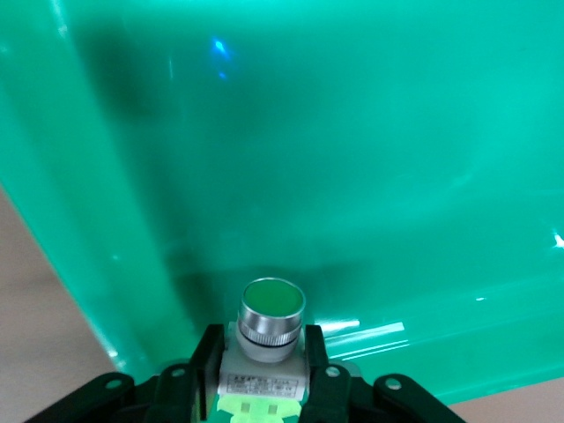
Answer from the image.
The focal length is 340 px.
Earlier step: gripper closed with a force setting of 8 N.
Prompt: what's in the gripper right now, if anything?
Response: a push button with a metal rim

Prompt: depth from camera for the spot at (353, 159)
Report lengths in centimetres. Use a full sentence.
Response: The spot at (353, 159) appears at a camera distance of 14.3 cm.

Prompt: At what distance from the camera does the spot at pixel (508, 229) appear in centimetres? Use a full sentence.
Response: Measured from the camera, the spot at pixel (508, 229) is 17.6 cm away.

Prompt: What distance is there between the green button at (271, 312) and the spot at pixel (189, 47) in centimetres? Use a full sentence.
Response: The spot at pixel (189, 47) lies at a distance from the green button at (271, 312) of about 9.8 cm.

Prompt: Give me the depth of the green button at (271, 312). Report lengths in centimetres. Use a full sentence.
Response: Looking through the camera, the green button at (271, 312) is about 12.9 cm away.

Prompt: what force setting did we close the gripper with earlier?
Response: The gripper was closed with a force setting of 8 N.

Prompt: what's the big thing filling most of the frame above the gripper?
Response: It's a smooth, glossy green surface that reflects the lights.

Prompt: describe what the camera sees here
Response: Black gripper fingers hold a push button with a green cap and silver collar over a shiny green surface, with a plain beige-grey area showing at the lower corners.

